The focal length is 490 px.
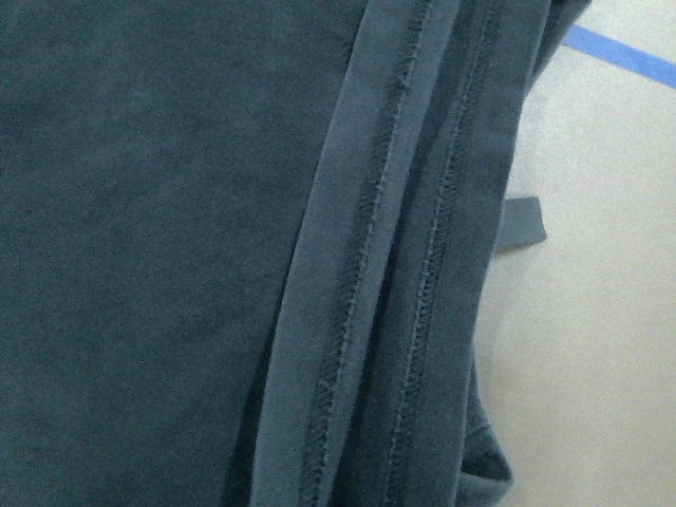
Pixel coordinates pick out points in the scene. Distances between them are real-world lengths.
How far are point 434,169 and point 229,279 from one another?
77 mm

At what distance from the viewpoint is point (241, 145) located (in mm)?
162

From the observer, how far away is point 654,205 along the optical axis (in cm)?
18.5

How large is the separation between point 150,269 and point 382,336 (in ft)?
0.252

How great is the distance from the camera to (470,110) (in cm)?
17.0

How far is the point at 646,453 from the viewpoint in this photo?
17.2cm

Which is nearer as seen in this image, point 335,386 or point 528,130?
point 335,386

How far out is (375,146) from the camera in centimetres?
16.6

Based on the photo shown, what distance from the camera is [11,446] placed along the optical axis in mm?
143

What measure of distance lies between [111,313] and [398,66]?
12.5cm

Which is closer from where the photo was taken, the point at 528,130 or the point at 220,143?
the point at 220,143

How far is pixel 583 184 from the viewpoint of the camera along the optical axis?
18.3cm

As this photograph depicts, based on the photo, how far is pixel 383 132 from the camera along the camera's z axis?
16.6 cm

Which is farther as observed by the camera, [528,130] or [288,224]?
[528,130]

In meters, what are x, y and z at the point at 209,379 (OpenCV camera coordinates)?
(-0.040, 0.040, 0.151)

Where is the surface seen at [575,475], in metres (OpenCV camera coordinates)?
(0.082, 0.077, 0.168)

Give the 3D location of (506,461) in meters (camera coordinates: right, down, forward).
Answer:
(0.054, 0.068, 0.159)

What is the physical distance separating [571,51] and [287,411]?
0.170m

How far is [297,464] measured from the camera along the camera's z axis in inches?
5.78

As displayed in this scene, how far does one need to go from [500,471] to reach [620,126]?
0.135m

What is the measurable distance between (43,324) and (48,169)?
0.049 metres
